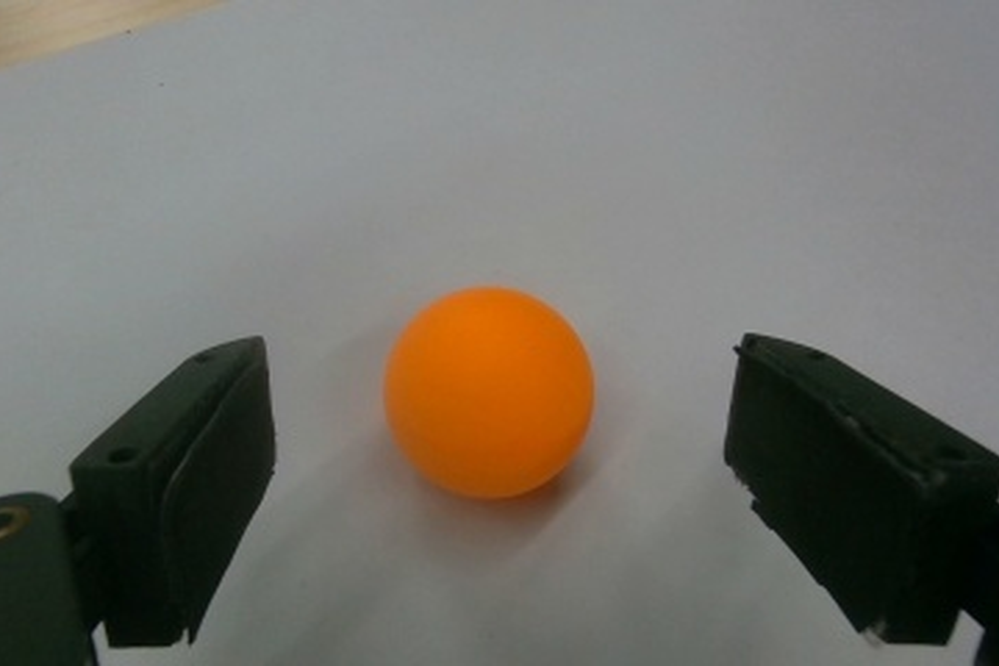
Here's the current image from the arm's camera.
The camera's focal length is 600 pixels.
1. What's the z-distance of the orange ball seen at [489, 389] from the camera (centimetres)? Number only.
10.1
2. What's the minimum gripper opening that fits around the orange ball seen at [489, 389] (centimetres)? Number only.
3.7
